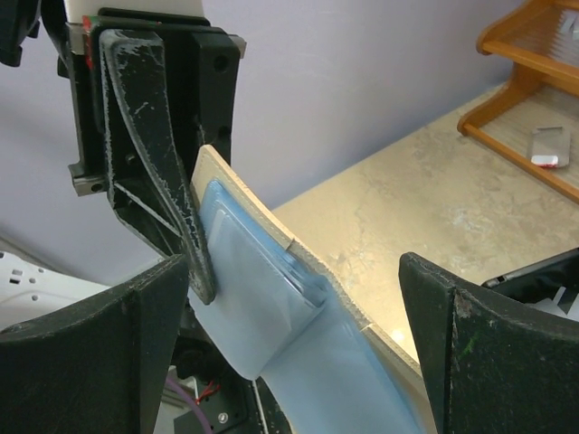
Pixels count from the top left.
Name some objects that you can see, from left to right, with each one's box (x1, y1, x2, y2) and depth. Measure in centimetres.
1. wooden rack: [458, 0, 579, 203], 62.8 cm
2. black plastic container: [482, 248, 579, 312], 41.3 cm

